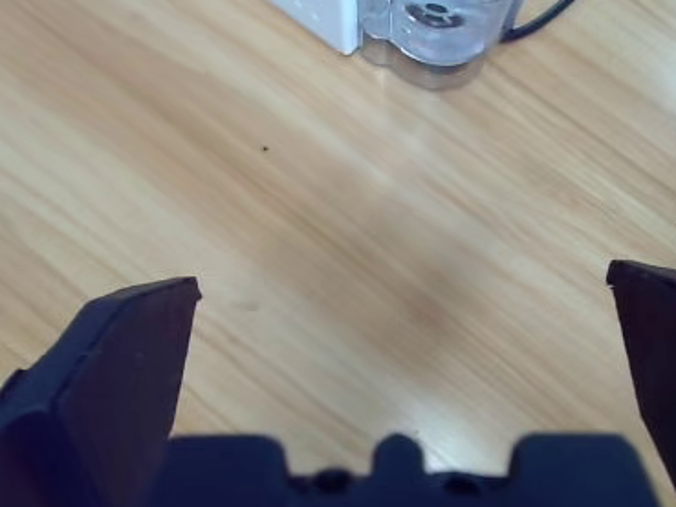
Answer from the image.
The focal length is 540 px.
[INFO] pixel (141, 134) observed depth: 33.3 centimetres
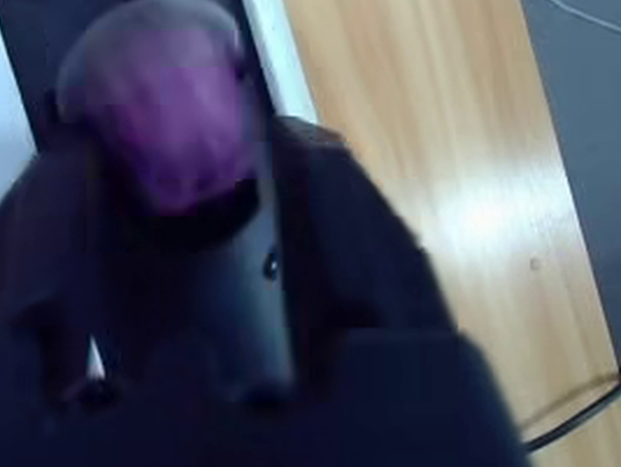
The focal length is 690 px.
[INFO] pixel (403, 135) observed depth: 43.9 centimetres
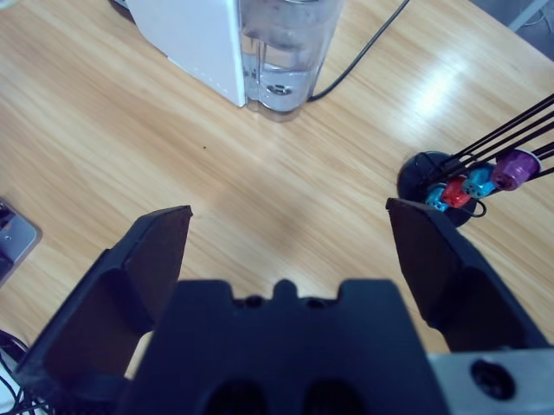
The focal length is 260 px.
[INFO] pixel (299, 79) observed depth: 28.3 centimetres
